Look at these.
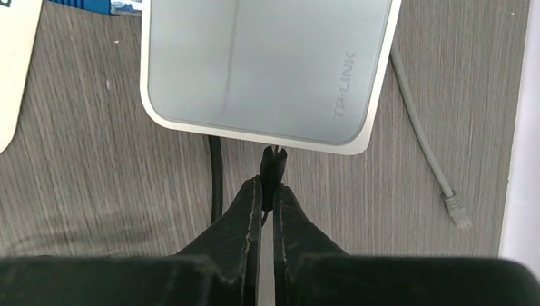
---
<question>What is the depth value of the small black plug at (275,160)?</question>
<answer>13.6 centimeters</answer>
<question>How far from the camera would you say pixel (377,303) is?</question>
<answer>3.2 centimeters</answer>
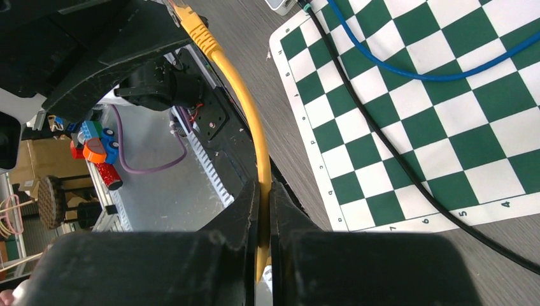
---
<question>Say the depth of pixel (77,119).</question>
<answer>19.6 centimeters</answer>
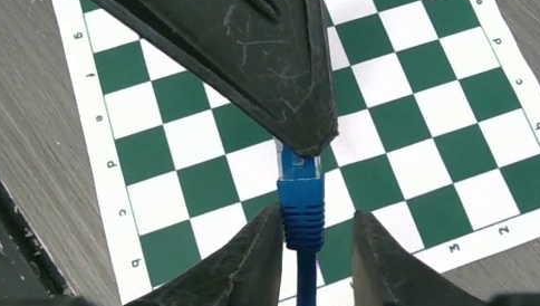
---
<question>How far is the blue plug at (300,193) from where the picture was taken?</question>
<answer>13.8 centimeters</answer>
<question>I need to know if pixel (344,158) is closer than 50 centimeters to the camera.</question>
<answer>yes</answer>
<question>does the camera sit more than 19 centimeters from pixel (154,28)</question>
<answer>no</answer>
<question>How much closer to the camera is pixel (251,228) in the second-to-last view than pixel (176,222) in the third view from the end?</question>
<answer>15.4 centimeters</answer>
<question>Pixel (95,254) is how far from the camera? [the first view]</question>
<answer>22.0 centimeters</answer>
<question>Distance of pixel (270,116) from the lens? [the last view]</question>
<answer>12.7 centimeters</answer>
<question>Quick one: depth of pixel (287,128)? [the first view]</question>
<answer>11.8 centimeters</answer>
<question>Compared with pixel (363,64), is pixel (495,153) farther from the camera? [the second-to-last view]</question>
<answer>no</answer>
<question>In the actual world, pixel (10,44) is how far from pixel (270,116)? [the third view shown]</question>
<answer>34.7 centimeters</answer>
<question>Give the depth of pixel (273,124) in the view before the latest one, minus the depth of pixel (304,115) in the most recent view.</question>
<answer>31.0 centimeters</answer>
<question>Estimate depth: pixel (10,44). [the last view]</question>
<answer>40.0 centimeters</answer>
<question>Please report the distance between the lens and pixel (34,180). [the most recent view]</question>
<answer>36.5 centimeters</answer>
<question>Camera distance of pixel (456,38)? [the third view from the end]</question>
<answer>29.3 centimeters</answer>
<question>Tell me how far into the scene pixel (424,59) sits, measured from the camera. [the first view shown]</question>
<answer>28.5 centimeters</answer>
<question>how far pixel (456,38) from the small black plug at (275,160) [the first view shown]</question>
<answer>22.9 centimeters</answer>
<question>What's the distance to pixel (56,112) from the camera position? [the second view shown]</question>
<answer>18.2 centimeters</answer>
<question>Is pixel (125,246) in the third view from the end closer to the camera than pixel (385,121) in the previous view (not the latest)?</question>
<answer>yes</answer>
